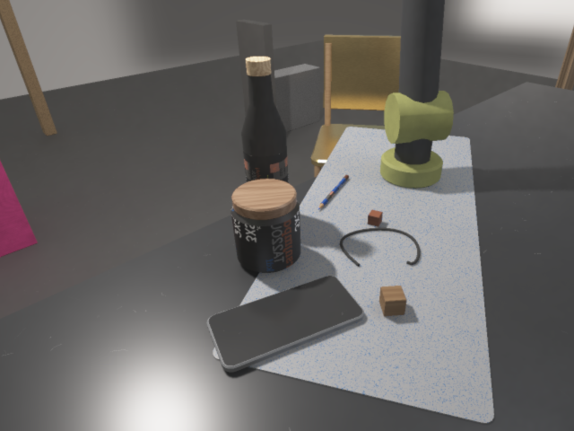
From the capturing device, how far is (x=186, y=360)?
419 mm

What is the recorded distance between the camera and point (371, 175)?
0.734m

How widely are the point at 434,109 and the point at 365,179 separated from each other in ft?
0.537

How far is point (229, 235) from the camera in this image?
59.9 centimetres

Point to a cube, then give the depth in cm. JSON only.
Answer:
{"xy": [392, 301], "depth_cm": 43.7}

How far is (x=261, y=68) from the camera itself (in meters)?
0.502

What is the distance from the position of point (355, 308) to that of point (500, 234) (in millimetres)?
266

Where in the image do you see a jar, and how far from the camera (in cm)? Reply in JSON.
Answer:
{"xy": [266, 224], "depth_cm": 47.8}

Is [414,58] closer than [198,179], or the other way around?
[414,58]

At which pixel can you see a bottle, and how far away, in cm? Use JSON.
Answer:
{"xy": [263, 127], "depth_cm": 53.0}

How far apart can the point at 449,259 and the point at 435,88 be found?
0.915 ft

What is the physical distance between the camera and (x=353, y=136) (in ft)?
2.934

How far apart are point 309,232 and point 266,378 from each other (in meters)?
0.243

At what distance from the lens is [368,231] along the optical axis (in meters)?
0.587

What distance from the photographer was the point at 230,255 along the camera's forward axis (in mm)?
559

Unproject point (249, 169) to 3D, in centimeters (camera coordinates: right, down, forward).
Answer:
(-5.0, -6.3, 56.6)

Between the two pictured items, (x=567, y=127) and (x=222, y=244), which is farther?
(x=567, y=127)

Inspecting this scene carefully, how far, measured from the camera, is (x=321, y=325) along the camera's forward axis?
43.4cm

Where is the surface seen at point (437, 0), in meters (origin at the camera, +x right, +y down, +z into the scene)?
(0.217, -0.310, 0.584)

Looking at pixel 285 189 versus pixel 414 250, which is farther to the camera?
pixel 414 250
